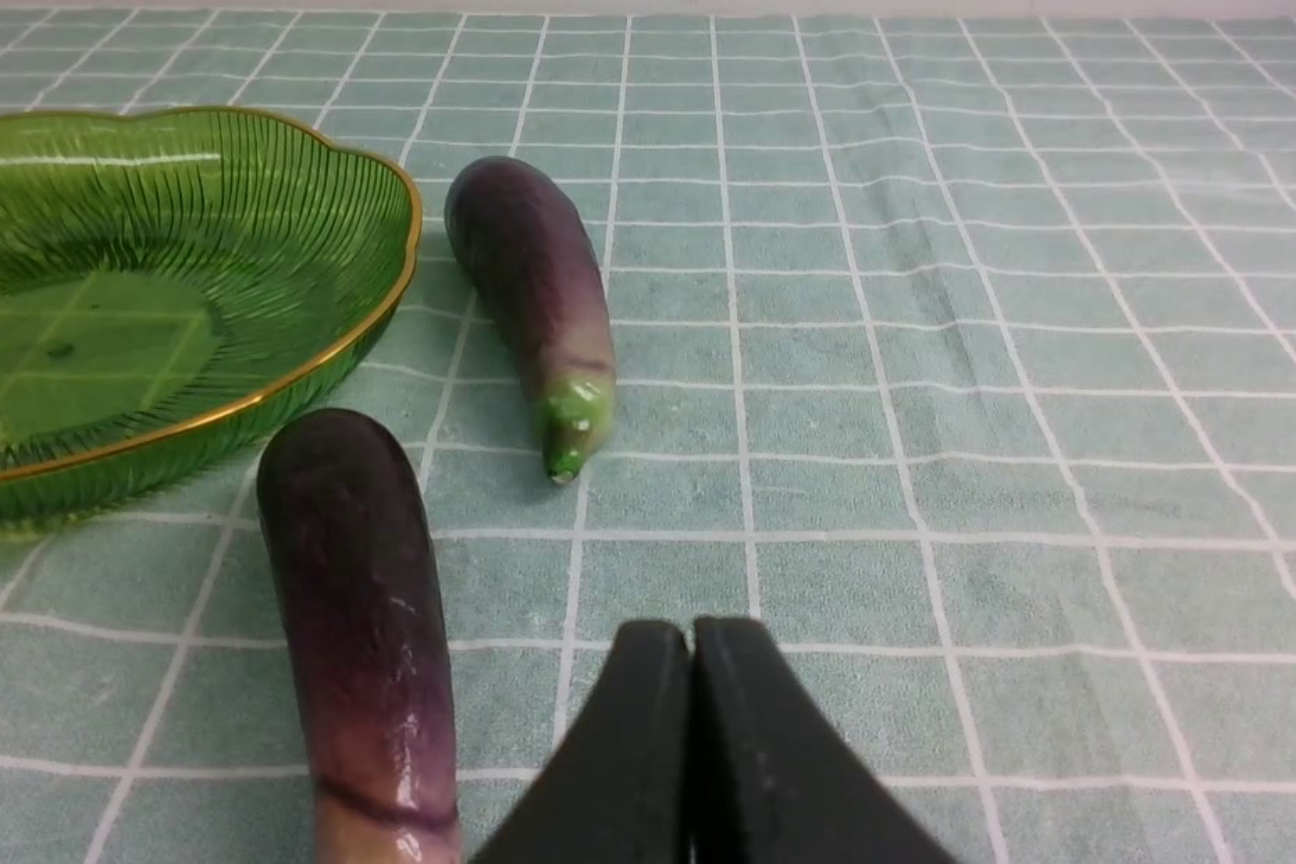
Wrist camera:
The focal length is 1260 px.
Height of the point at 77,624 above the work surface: 0.0 centimetres
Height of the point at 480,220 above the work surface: 3.4 centimetres
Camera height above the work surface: 23.7 centimetres
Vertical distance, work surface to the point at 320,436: 4.1 centimetres
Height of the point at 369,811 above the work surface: 2.6 centimetres
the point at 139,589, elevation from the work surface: 0.0 centimetres
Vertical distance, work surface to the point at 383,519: 3.9 centimetres
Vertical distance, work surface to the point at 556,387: 2.3 centimetres
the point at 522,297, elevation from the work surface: 3.0 centimetres
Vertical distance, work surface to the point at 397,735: 2.9 centimetres
